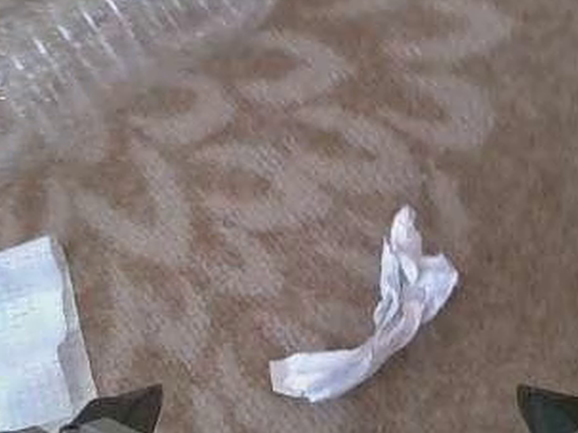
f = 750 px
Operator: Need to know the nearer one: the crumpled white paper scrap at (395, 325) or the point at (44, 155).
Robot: the crumpled white paper scrap at (395, 325)
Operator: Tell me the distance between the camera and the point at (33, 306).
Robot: 30.9 centimeters
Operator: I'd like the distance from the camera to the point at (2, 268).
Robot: 31.5 centimeters
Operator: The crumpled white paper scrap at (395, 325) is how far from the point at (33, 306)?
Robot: 14.9 centimeters
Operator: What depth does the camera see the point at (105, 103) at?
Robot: 34.0 centimeters
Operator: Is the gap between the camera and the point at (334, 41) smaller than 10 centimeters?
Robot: no
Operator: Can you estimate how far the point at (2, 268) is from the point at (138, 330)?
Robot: 6.5 centimeters
